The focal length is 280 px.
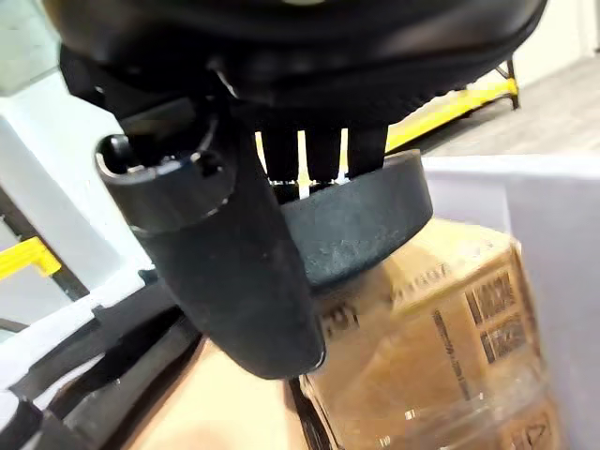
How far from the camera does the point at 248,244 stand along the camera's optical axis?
0.063 metres

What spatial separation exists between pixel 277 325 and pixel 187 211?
36 mm

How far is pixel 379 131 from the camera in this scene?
0.082 metres

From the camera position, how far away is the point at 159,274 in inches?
2.68

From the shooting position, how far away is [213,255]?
0.063 m

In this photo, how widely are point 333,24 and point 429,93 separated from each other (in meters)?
0.027

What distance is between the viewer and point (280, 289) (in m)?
0.069

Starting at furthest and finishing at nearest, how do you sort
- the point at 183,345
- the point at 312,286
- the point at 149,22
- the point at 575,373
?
the point at 183,345
the point at 575,373
the point at 312,286
the point at 149,22

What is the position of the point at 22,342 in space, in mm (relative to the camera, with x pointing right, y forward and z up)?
(-336, 340, -131)

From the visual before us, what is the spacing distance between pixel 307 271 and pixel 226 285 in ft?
0.069

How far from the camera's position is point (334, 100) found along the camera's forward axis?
60 millimetres

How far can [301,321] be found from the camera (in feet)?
0.243

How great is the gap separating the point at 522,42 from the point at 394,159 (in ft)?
0.138

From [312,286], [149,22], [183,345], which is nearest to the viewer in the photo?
[149,22]

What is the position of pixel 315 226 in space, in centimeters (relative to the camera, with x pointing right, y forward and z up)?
(0.4, 7.4, 0.2)

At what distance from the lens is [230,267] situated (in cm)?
6.4

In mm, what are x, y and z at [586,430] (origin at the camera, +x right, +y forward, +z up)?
(147, 142, -101)

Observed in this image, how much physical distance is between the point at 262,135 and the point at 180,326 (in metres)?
0.243

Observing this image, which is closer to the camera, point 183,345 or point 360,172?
point 360,172

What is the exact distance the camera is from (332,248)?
76 mm

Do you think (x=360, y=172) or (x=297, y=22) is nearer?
(x=297, y=22)

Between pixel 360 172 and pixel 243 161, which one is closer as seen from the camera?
pixel 243 161
